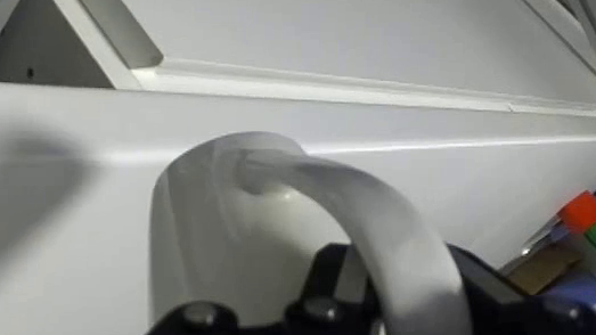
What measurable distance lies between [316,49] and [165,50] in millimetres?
162

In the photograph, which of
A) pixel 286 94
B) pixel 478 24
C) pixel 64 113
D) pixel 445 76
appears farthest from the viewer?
pixel 478 24

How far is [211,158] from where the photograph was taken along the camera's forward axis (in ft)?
0.67

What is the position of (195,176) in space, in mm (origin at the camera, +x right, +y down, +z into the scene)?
(-27, 2, 200)

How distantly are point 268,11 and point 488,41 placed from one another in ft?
1.61

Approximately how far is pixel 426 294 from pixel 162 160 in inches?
6.56

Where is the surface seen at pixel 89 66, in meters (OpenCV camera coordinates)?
(-0.097, -0.047, 0.355)

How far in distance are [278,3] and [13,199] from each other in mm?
308

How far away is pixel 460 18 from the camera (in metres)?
0.91

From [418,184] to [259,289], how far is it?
1.339ft

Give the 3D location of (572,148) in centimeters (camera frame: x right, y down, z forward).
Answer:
(29.9, -2.0, 88.4)

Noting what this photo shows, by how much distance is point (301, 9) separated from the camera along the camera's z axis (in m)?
0.55

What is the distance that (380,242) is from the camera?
152mm

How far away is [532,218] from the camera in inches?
46.46

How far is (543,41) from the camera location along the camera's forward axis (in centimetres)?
120.8

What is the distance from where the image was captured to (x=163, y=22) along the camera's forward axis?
0.39 metres

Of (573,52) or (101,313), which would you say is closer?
(101,313)

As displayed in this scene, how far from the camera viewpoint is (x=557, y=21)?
5.064 feet

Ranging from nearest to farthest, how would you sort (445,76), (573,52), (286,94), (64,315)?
(64,315)
(286,94)
(445,76)
(573,52)

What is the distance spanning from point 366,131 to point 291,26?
0.10 metres

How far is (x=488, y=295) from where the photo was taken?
0.14 metres
